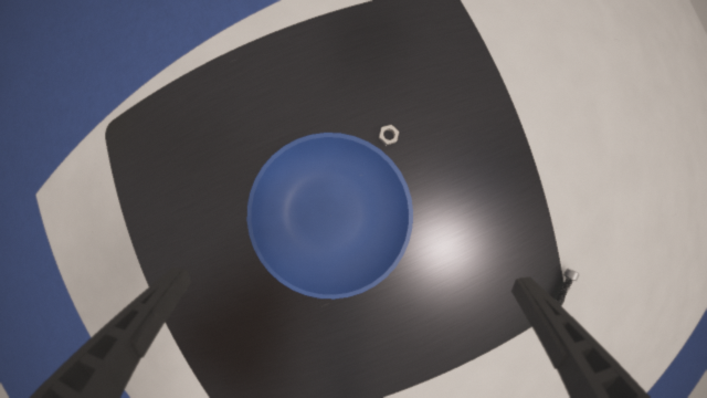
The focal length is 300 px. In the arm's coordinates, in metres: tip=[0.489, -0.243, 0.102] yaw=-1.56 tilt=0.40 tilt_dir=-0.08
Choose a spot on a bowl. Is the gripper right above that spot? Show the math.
Bowl: pixel (329, 216)
Going straight down, the gripper lands at: (345, 230)
Error right in the picture ~ -0.012 m
Error up in the picture ~ 0.009 m
Picture right, in the arm's axes = (cos(yaw), sin(yaw)) = (cos(-1.56), sin(-1.56)) = (0.011, -1.000)
Picture up, in the arm's axes = (-sin(yaw), cos(yaw)) = (1.000, 0.011)
Move = error right * picture right + error up * picture up = -0.012 * (0.011, -1.000) + 0.009 * (1.000, 0.011) = (0.009, 0.012) m
Goal = tip + move = (0.489, -0.243) + (0.009, 0.012) = (0.498, -0.231) m
Distance to move = sqrt(0.009**2 + 0.012**2) = 0.015 m
Lined up (within 0.02 m)? 0.015 < 0.02, so yes
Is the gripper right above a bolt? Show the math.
Bolt: pixel (567, 284)
Going straight down, the gripper lands at: (345, 230)
Error right in the picture ~ 0.205 m
Error up in the picture ~ -0.051 m
Picture right, in the arm's axes = (cos(yaw), sin(yaw)) = (cos(-1.56), sin(-1.56)) = (0.011, -1.000)
Picture up, in the arm's axes = (-sin(yaw), cos(yaw)) = (1.000, 0.011)
Move = error right * picture right + error up * picture up = 0.205 * (0.011, -1.000) + (-0.051) * (1.000, 0.011) = (-0.049, -0.206) m
Goal = tip + move = (0.489, -0.243) + (-0.049, -0.206) = (0.440, -0.449) m
Distance to move = sqrt((-0.049)**2 + (-0.206)**2) = 0.212 m
Lined up (within 0.02 m)? 0.212 >= 0.02, so no
